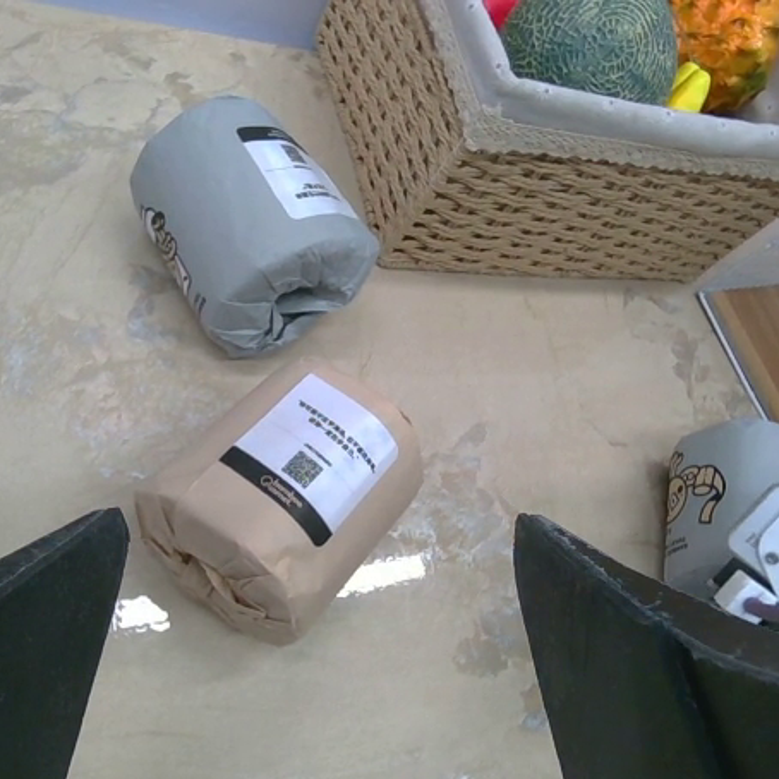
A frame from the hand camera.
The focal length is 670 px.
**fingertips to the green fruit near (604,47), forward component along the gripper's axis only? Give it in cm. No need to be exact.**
35 cm

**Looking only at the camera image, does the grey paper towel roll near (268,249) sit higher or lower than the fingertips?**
higher

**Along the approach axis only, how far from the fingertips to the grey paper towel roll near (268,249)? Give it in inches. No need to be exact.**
9 in

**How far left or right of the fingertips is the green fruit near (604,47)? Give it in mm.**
160 mm right

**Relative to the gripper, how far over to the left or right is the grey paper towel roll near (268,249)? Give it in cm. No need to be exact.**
4 cm left

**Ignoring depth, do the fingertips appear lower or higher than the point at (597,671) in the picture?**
higher

